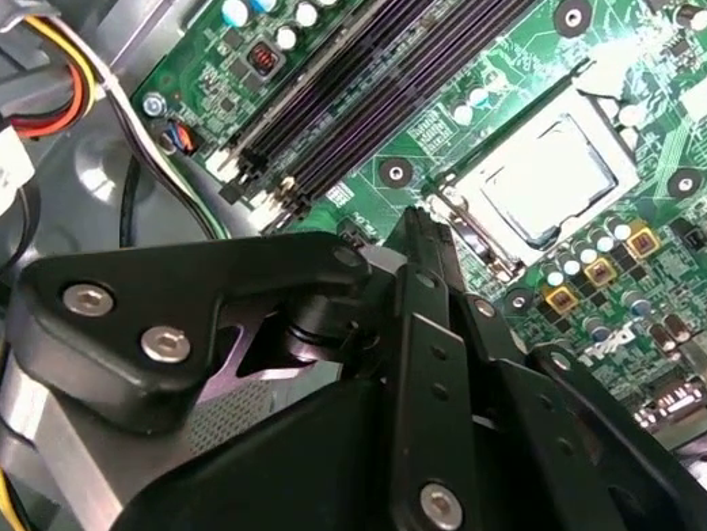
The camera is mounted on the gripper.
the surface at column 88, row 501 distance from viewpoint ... 6.9cm
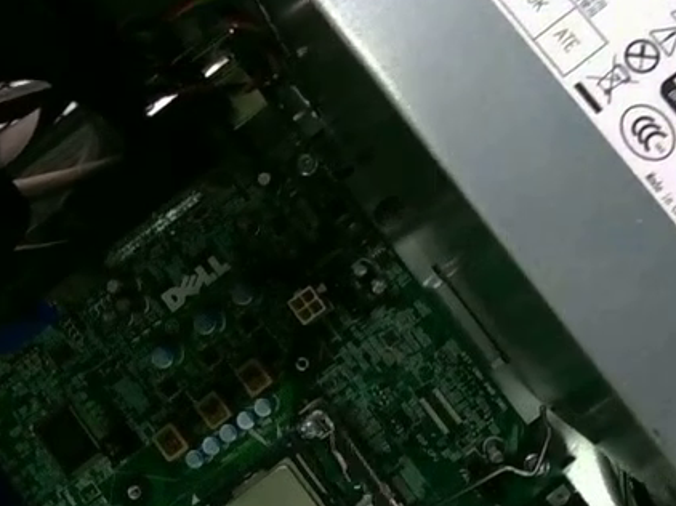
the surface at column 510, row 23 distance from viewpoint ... 8.3cm
